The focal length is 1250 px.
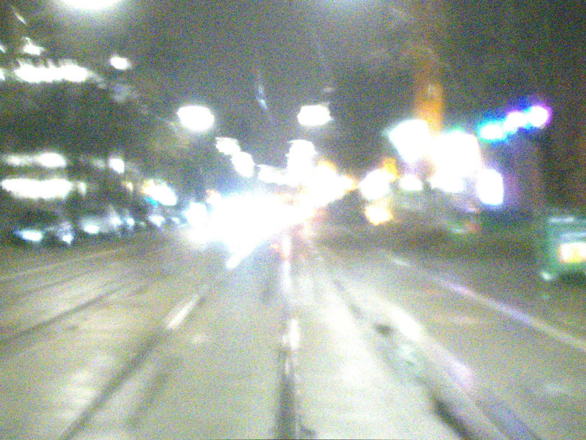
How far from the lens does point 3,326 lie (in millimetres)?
16620

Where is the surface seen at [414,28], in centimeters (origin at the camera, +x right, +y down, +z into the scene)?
(372, -583, 3841)

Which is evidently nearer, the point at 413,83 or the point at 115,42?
the point at 413,83

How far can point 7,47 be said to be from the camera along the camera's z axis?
41924 millimetres

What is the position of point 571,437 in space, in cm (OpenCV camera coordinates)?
(190, 148, 856)

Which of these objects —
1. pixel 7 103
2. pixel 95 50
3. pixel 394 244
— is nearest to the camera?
pixel 7 103

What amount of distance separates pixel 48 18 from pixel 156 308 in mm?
25571

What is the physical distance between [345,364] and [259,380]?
1.28 m

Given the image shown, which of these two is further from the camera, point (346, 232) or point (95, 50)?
point (346, 232)

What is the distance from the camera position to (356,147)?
65.6 metres

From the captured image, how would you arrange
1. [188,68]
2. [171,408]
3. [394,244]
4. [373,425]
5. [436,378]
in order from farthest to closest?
[394,244], [188,68], [436,378], [171,408], [373,425]

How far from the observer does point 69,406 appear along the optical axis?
983cm

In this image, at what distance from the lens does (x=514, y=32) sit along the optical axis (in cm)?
4508

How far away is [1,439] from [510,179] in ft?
127

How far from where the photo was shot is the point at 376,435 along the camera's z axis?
28.2 feet

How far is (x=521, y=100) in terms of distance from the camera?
1465 inches

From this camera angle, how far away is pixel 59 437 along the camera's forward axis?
8515 millimetres

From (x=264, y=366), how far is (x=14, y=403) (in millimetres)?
3055

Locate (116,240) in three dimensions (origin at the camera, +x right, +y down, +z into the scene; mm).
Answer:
(-8582, 1006, 61027)

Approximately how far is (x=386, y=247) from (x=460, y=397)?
55339mm

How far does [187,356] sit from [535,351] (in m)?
3.68

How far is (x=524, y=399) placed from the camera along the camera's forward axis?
1026 cm
